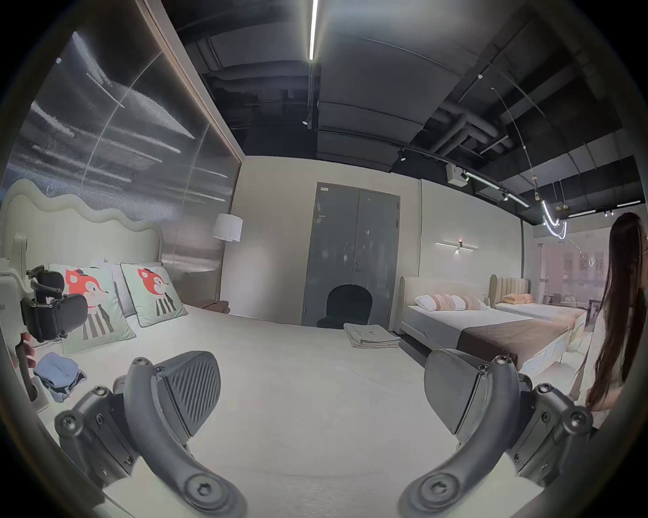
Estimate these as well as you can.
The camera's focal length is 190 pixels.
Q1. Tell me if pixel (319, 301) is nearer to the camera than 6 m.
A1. Yes.

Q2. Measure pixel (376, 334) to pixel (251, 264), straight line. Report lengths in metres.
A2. 2.27

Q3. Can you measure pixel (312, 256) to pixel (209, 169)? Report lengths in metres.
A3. 1.95

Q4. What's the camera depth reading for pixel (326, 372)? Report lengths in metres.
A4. 0.71

